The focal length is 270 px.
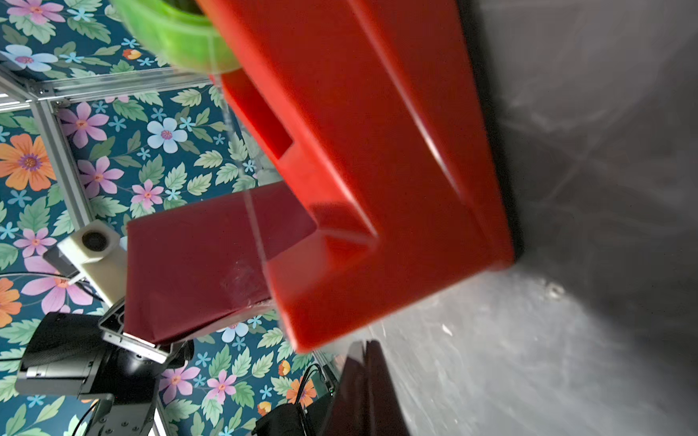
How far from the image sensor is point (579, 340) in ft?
0.232

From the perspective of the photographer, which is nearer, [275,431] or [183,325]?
[183,325]

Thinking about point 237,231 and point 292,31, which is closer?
point 292,31

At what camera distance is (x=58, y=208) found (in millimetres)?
649

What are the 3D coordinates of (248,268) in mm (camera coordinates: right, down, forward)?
(-65, 30, 181)

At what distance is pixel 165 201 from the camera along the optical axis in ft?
2.376

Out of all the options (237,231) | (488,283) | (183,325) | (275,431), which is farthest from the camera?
(275,431)

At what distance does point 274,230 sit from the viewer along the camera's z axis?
0.191 m

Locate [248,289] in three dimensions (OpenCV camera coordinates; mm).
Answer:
(-64, 42, 178)

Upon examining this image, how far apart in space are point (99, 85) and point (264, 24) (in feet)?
2.878

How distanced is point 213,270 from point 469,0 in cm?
18.2

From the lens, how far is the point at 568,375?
78mm

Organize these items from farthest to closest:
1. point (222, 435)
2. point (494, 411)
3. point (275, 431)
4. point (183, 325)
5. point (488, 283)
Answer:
point (222, 435) > point (275, 431) > point (183, 325) > point (494, 411) > point (488, 283)

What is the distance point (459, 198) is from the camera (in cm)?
6.4

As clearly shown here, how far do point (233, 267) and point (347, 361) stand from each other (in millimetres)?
121

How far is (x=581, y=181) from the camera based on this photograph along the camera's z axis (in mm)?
57

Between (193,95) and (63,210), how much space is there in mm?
389

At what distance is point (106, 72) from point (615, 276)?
3.038 ft

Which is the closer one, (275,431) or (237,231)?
(237,231)

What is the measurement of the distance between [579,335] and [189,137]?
34.29 inches

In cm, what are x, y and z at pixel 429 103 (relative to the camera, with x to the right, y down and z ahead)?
(1.8, -2.4, 5.8)

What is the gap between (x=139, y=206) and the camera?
0.705 m

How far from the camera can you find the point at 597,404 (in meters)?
0.072
